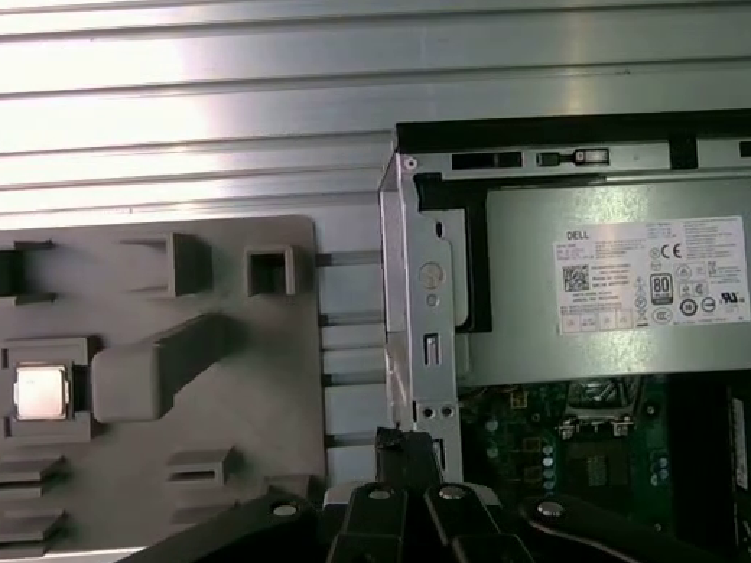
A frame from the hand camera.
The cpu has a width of 3.4 centimeters.
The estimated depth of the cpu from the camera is 35.4 centimeters.
